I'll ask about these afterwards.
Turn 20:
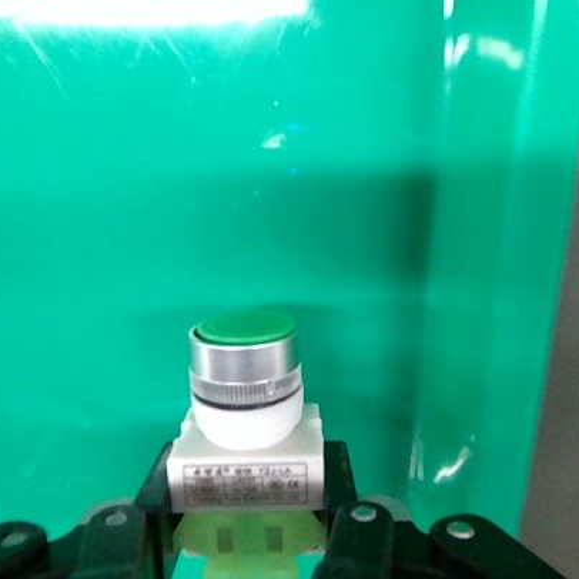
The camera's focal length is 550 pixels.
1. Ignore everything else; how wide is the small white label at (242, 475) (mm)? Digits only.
10
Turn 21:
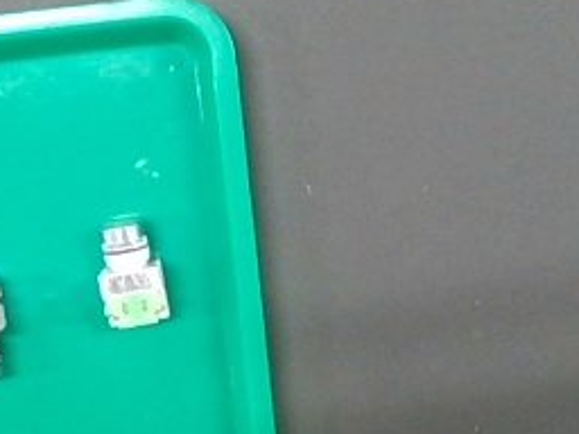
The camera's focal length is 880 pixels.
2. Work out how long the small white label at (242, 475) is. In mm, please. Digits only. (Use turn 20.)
30
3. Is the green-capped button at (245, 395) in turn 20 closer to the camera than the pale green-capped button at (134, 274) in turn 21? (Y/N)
Y
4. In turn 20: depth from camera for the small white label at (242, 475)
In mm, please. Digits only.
132
